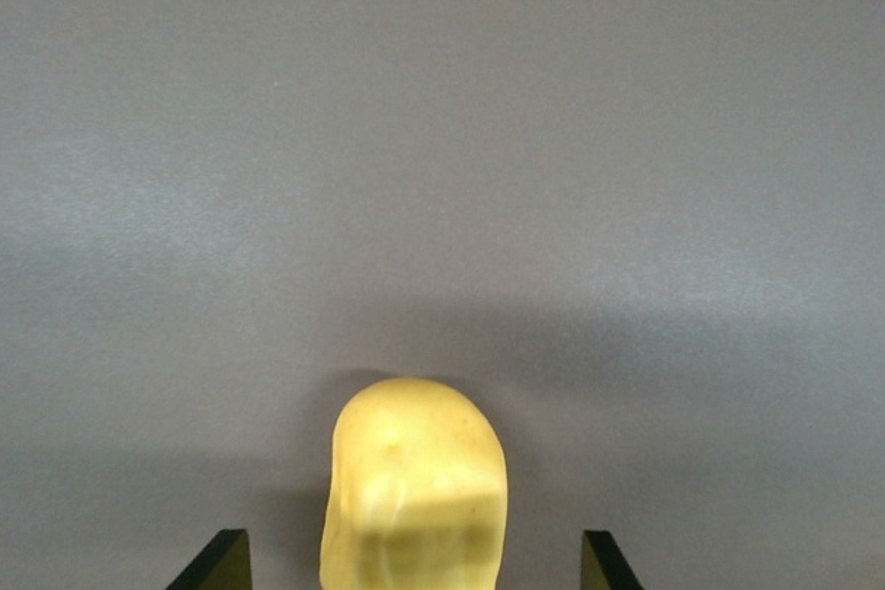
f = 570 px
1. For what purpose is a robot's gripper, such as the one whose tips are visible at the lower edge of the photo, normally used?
It is normally used for grasping and holding objects.
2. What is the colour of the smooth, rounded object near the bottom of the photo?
The smooth, rounded object is yellow.
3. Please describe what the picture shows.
The picture shows a smooth, rounded yellow object resembling a potato on a plain grey surface, with the dark tips of a gripper visible on either side of it at the lower edge.
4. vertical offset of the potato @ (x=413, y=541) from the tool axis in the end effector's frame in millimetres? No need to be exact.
up by 12
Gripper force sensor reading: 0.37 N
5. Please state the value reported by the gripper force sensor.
The gripper force sensor reports 0.37 N.
